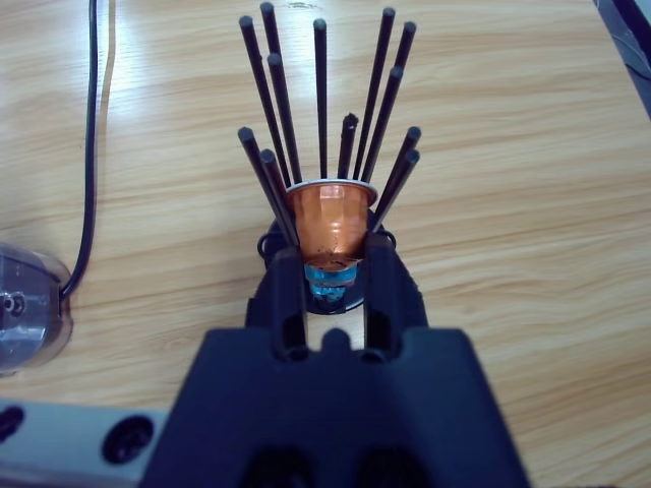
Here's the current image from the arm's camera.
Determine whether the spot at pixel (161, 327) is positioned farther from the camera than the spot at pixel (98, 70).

No

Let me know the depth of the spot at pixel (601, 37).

About 35.7 cm

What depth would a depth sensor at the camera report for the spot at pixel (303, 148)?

About 29.3 cm

